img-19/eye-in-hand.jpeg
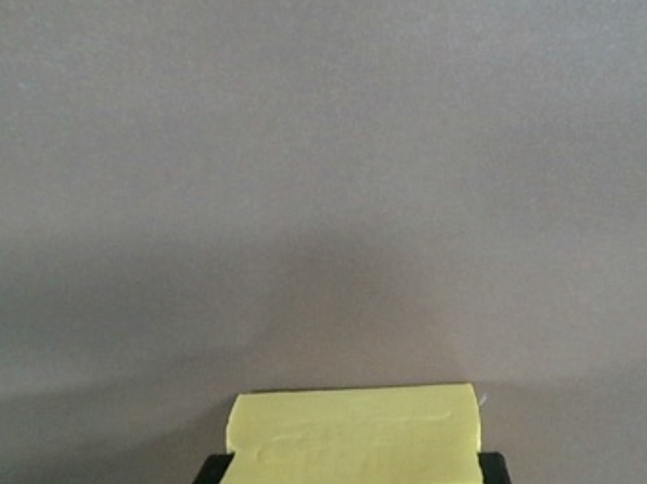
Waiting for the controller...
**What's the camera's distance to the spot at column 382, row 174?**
About 18.0 cm

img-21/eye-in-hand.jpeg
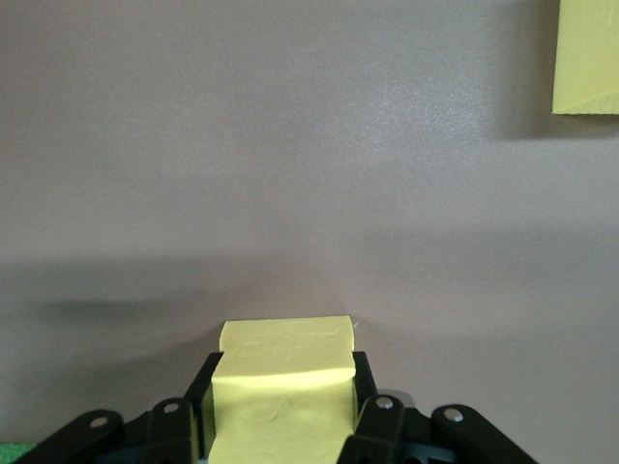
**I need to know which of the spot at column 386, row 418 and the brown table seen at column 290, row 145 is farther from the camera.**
The brown table seen at column 290, row 145

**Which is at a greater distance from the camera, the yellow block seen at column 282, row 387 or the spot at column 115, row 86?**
The spot at column 115, row 86

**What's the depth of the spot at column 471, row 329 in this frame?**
About 19.5 cm

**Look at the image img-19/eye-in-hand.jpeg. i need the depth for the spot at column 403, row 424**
About 15.8 cm

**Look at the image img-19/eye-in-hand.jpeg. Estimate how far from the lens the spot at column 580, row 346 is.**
About 18.3 cm

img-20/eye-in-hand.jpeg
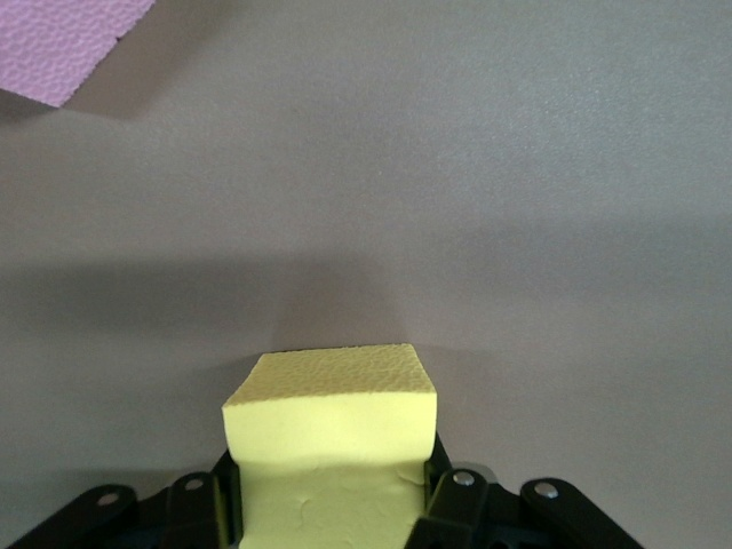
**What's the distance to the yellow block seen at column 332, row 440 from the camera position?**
About 12.0 cm

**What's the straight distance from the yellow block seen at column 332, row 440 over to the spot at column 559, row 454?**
About 11.8 cm

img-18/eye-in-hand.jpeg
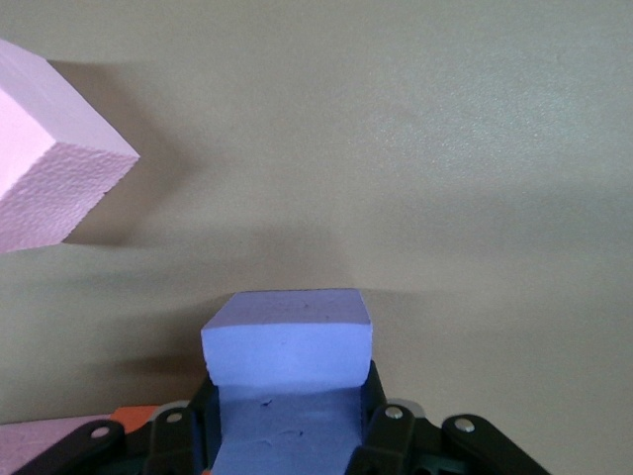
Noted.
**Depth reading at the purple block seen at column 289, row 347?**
About 12.7 cm

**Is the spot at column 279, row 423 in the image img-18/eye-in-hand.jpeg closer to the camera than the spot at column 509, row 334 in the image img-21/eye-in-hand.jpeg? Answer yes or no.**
Yes

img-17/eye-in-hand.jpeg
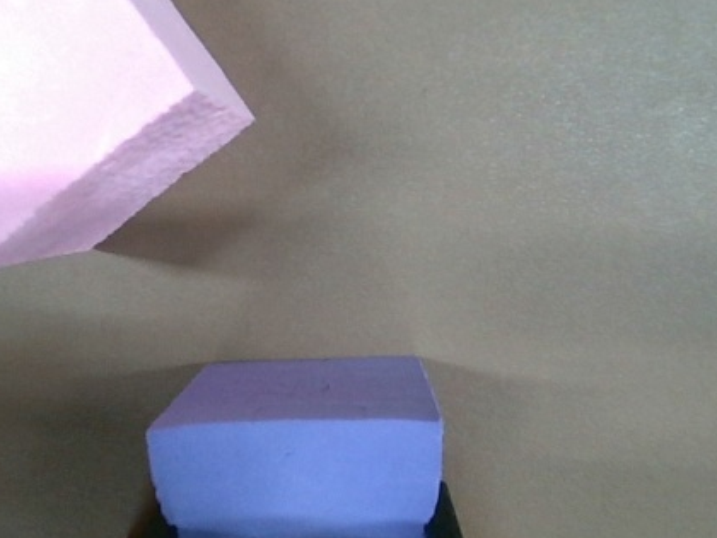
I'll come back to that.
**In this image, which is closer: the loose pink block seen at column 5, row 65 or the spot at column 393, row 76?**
The loose pink block seen at column 5, row 65

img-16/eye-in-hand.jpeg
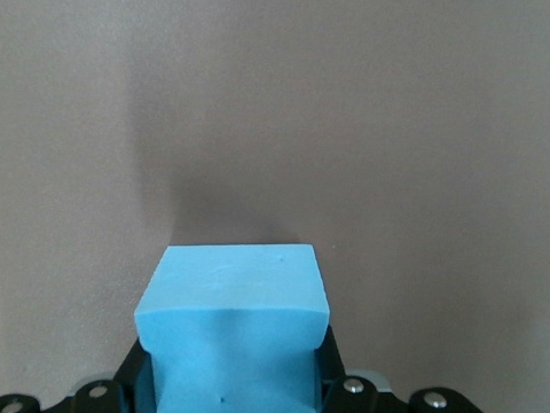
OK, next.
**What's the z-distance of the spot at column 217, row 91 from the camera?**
About 17.5 cm

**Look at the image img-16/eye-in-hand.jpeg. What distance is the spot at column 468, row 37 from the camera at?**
About 17.7 cm

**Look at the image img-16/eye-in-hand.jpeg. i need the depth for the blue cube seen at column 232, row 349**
About 13.7 cm

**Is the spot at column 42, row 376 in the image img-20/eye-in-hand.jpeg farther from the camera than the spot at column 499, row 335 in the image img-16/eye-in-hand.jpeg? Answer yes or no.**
No

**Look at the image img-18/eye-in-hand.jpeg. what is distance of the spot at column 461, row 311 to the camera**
About 19.1 cm

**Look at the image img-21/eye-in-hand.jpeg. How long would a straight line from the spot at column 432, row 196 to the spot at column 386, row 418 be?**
About 11.4 cm

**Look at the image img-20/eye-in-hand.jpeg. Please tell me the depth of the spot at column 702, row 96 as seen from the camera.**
About 16.3 cm

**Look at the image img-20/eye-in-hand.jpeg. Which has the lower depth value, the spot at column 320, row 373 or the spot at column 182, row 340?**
The spot at column 320, row 373

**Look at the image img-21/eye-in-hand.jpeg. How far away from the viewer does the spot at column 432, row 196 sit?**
About 18.7 cm

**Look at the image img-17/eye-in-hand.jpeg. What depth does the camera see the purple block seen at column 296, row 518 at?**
About 12.8 cm

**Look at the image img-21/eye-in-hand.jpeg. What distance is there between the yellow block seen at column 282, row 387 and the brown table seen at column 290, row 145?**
About 10.8 cm

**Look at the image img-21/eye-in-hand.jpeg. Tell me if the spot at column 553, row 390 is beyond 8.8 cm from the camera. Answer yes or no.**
Yes

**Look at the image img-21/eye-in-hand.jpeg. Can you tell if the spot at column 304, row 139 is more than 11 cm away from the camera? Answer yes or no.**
Yes

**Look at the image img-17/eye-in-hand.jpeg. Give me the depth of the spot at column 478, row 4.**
About 17.4 cm

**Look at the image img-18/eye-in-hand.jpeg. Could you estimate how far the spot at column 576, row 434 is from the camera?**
About 20.0 cm

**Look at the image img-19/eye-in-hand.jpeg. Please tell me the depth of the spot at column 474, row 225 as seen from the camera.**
About 18.0 cm

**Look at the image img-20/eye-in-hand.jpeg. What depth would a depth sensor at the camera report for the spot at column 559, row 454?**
About 18.8 cm

